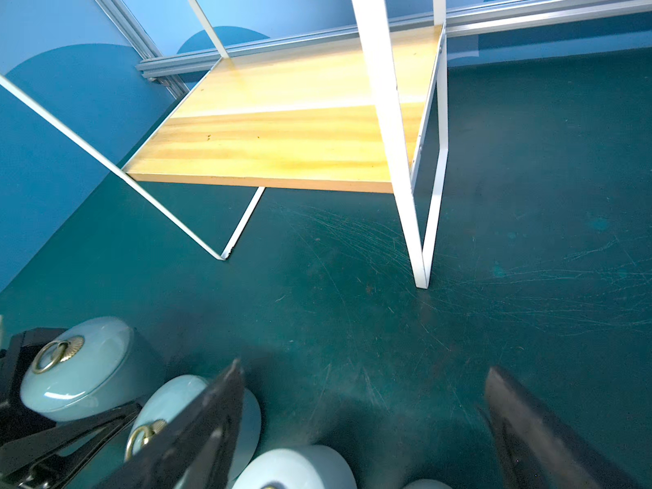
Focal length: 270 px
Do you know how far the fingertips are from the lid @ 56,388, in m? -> Roughly 0.285 m
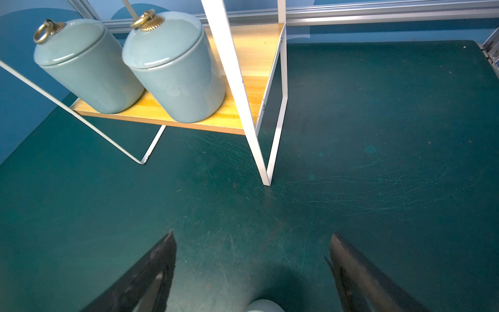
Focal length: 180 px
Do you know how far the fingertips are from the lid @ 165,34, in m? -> Roughly 0.172 m
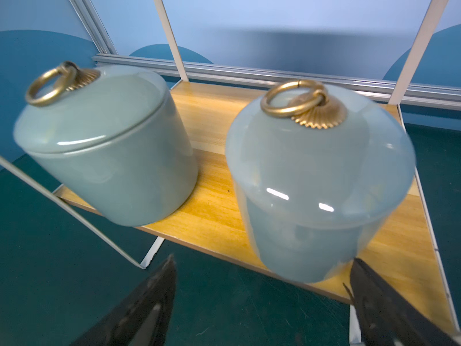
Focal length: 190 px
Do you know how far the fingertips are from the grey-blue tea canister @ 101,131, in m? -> Roughly 0.106 m
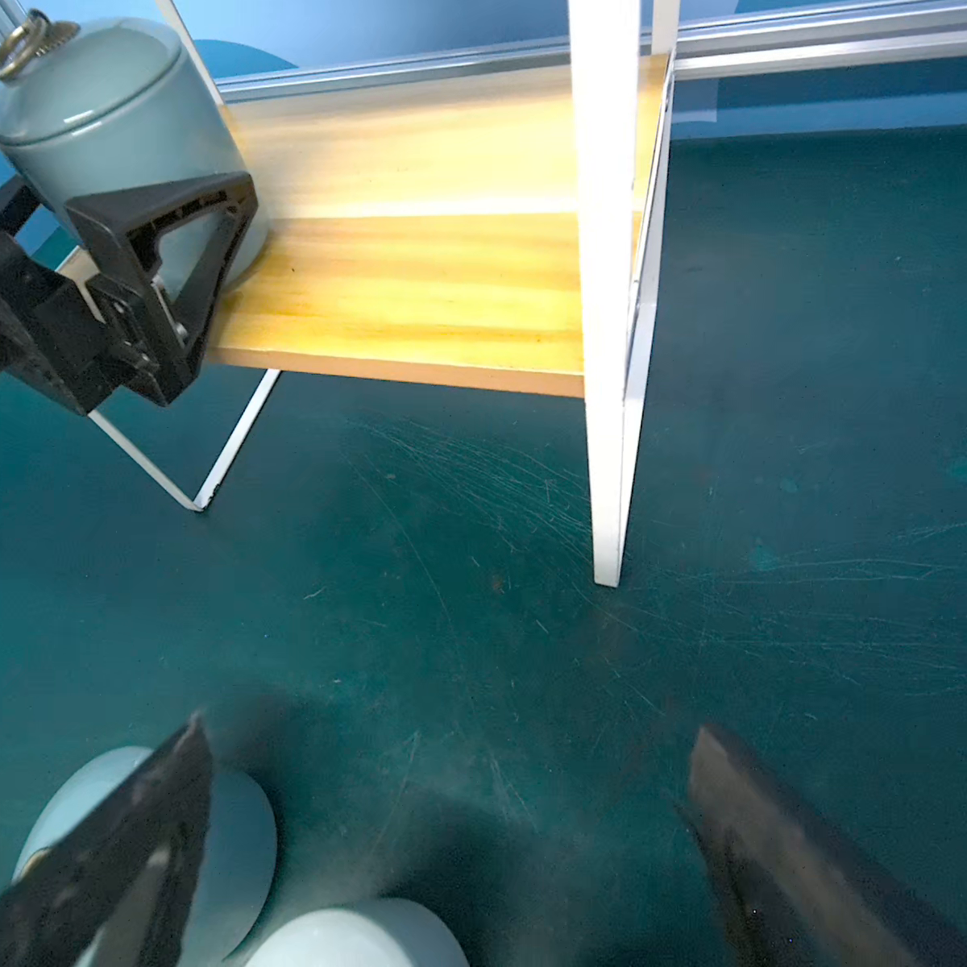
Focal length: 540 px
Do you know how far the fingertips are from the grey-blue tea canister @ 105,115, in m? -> Roughly 0.221 m
